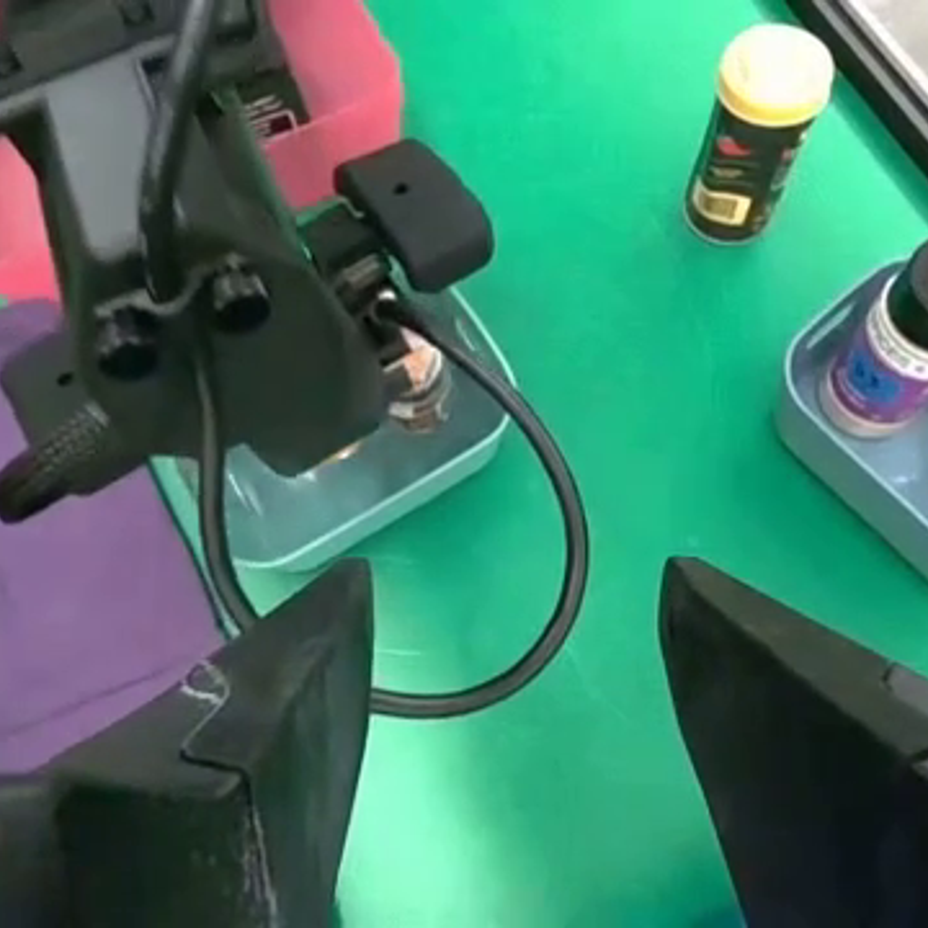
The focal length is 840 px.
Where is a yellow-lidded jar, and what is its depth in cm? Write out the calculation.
Position in the image: (779, 63)
Edges: (710, 122), (800, 145)
Size in the image = sqrt((800 - 710)^2 + (145 - 122)^2) = 93 px
True size: about 4.3 cm
Distance = focal length * true size / size in the image = 840 * 4.3 / 93 = 38.8 cm
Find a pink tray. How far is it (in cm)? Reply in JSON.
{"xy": [344, 63], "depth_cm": 51.1}
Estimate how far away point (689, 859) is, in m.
0.367
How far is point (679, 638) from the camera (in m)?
0.107
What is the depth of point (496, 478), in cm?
43.3
